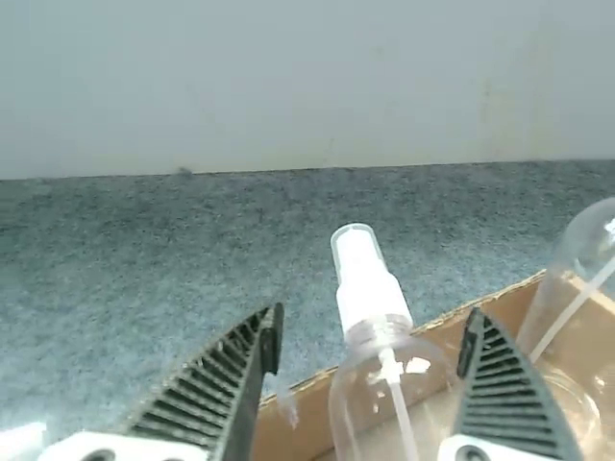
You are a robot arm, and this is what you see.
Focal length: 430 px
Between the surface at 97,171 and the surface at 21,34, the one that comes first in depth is the surface at 21,34.
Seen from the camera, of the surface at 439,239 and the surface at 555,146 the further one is the surface at 555,146.
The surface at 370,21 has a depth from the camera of 28 cm.
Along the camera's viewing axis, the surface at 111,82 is 28 cm out.
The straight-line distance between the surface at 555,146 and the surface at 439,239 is 16 cm.
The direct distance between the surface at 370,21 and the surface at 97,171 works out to 22 cm.
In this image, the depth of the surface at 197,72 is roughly 29 cm.
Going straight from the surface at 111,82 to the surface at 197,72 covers 6 cm.
